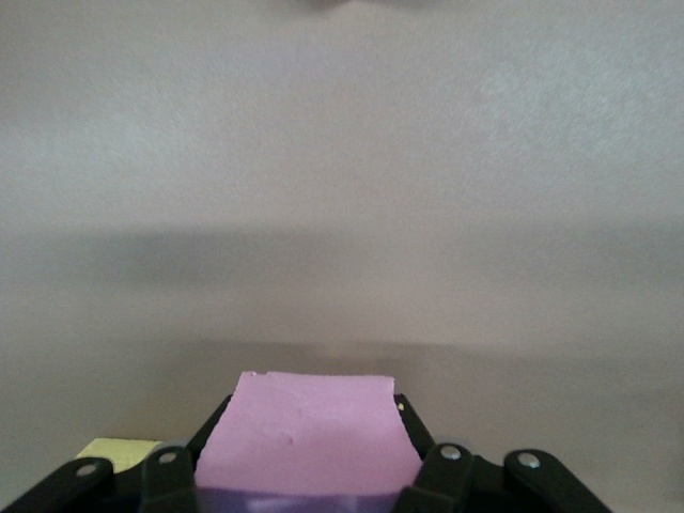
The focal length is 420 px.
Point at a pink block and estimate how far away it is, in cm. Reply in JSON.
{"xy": [308, 449], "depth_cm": 12.3}
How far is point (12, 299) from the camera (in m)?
0.236
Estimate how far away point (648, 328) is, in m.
0.207
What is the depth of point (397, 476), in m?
0.113
